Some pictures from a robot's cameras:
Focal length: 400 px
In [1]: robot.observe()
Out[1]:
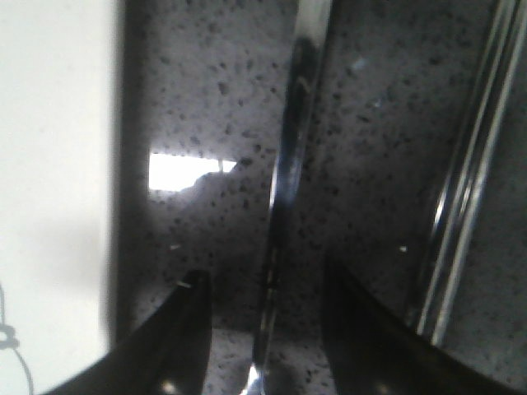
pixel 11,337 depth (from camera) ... 13 cm.
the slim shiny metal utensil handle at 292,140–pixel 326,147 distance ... 1 cm.
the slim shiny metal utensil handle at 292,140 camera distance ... 11 cm.
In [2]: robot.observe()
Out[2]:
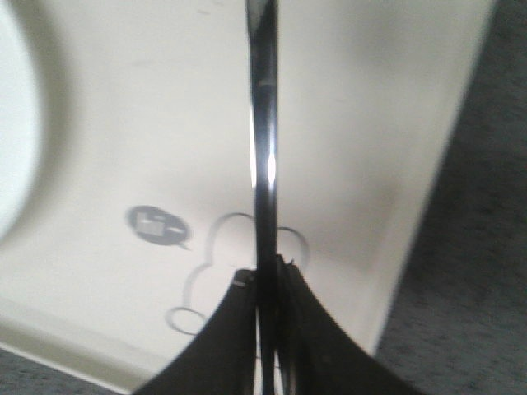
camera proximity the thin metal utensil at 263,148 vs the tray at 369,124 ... The thin metal utensil.
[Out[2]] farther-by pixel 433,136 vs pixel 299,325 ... 10 cm.
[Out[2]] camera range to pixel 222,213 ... 20 cm.
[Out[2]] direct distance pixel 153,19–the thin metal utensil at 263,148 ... 13 cm.
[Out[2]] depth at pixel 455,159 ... 19 cm.
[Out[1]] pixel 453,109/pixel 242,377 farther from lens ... Pixel 242,377.
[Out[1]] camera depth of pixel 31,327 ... 13 cm.
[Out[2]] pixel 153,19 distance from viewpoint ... 19 cm.
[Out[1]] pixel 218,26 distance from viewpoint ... 11 cm.
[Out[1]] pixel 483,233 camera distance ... 12 cm.
